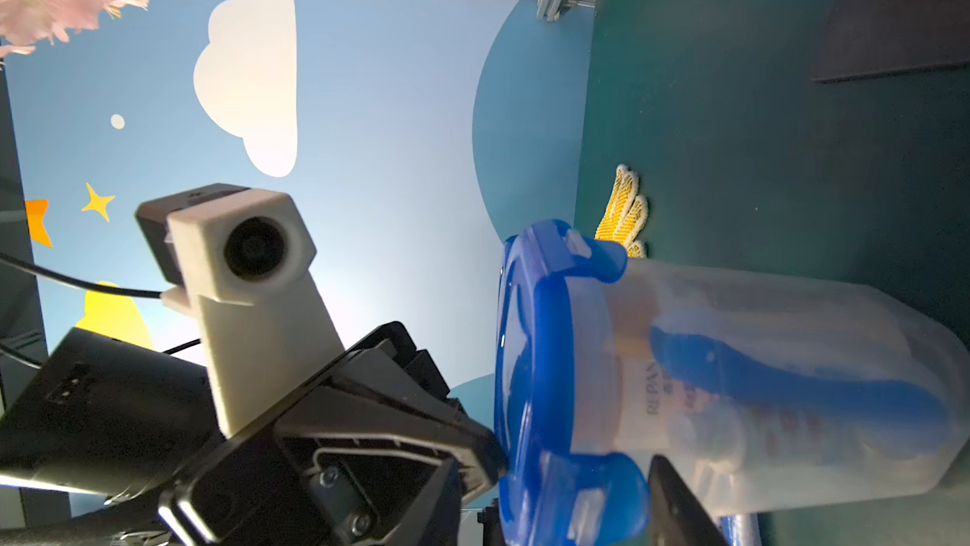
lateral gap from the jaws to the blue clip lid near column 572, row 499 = 0.7 cm right
